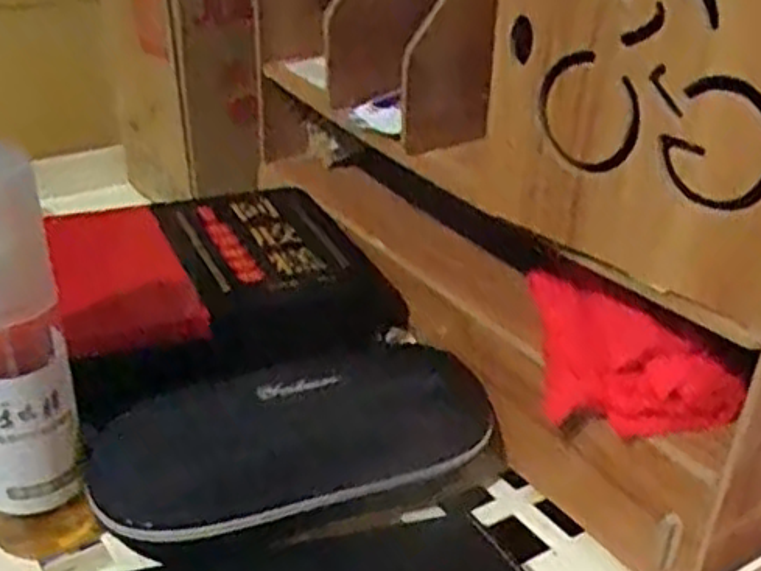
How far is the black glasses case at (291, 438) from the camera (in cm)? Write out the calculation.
Edges: (87, 494), (489, 400)
True size ≈ 16.3 cm
Apparent size = √((489 − 87)² + (494 − 400)²) = 413 px
Focal length ≈ 930 px
Depth = focal length × true size / apparent size = 930 × 16.3 / 413 = 36.7 cm
